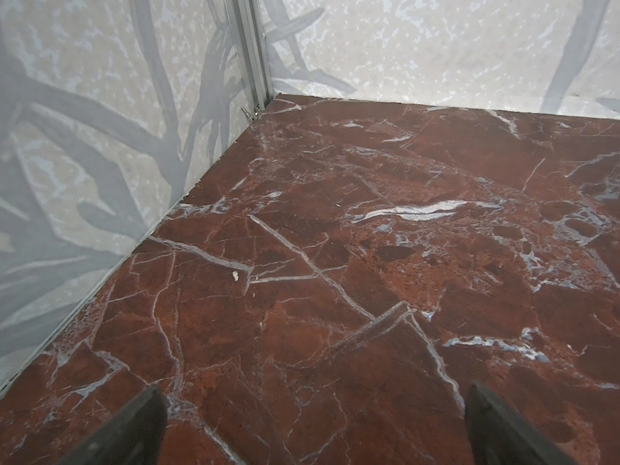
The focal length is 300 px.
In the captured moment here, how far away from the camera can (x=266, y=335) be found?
0.643ft

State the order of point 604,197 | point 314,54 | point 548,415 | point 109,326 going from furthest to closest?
point 314,54
point 604,197
point 109,326
point 548,415

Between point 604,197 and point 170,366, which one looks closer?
point 170,366

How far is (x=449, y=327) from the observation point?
18.7 centimetres

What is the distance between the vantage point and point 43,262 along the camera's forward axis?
0.254 m

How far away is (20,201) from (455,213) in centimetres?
34.5

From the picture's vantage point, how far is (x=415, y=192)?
27.3 cm

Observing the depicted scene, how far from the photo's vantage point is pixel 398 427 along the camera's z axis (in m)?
0.155

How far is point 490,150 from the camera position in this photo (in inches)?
11.89

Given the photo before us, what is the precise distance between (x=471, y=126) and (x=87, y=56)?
37.9 cm

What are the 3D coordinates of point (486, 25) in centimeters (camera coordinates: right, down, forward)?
(20.0, -22.0, 33.7)

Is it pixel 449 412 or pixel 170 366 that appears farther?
pixel 170 366

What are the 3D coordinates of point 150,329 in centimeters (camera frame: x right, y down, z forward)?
(-10.8, 6.2, 20.6)

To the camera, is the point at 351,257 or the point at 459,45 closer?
the point at 351,257

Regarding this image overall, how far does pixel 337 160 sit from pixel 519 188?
168mm

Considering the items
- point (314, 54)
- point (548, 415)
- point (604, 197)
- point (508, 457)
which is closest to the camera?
point (508, 457)

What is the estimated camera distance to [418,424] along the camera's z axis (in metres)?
0.155

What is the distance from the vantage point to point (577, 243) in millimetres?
219

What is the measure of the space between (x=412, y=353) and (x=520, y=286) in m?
0.090

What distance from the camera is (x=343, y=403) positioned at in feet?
0.542

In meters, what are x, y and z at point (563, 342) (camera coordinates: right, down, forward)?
(0.148, 0.060, 0.174)

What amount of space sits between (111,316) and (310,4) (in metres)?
0.396

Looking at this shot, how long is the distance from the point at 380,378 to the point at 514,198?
19.0 centimetres
